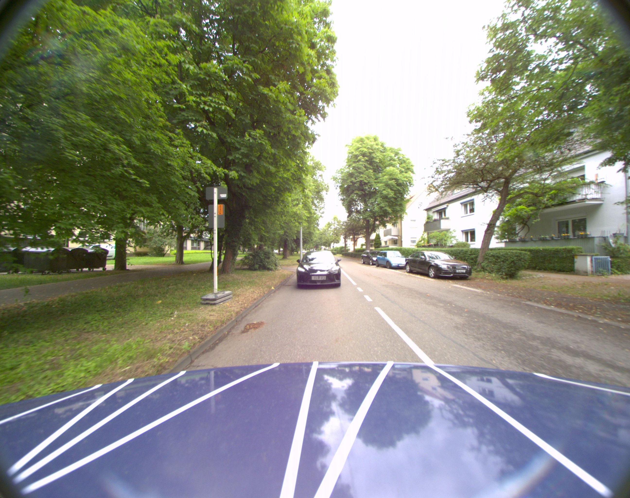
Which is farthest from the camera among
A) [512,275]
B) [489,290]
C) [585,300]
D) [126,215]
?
[512,275]

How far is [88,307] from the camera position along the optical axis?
5631 mm

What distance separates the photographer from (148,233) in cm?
435

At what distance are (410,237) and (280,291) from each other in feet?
105

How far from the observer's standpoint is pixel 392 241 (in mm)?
40126

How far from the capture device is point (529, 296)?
765 centimetres

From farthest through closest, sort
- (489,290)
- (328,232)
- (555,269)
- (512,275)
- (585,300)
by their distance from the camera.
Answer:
(328,232), (555,269), (512,275), (489,290), (585,300)

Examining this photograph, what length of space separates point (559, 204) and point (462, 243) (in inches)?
322

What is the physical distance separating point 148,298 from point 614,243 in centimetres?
1989

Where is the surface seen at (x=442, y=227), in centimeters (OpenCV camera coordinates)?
(1389, -260, 2429)

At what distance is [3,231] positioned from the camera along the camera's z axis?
3170mm

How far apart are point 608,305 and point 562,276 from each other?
7.35 m

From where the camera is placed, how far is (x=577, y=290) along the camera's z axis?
8.23 metres

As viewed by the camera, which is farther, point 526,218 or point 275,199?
point 526,218

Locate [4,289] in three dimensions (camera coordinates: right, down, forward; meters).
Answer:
(-10.61, 1.31, 7.53)

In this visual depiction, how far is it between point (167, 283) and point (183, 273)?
5.03 m

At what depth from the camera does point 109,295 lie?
6.91 meters

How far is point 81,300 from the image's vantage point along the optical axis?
6.07 meters

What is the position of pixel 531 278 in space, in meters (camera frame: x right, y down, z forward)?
(10.34, 1.28, 10.60)

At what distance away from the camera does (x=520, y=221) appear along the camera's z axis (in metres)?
14.7

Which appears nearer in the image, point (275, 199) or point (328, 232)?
point (275, 199)

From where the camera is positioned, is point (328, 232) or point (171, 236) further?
point (328, 232)

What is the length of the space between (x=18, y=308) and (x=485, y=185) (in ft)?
65.0
